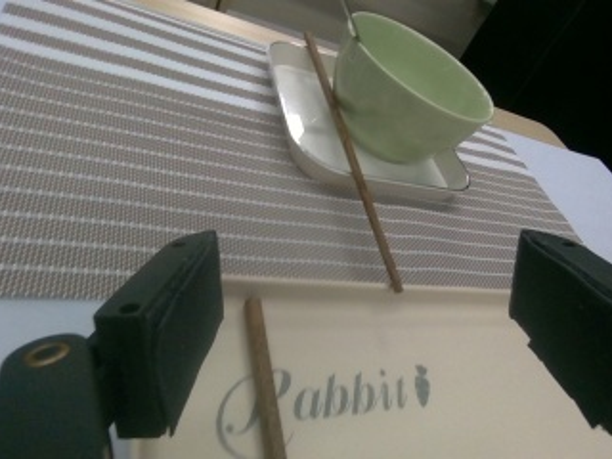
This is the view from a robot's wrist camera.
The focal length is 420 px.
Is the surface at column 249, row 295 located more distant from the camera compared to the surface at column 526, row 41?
no
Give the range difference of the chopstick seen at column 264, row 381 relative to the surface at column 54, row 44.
-3.5 in
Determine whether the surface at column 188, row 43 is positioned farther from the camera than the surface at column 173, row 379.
yes
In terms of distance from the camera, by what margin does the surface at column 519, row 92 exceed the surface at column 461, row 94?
40.8 in
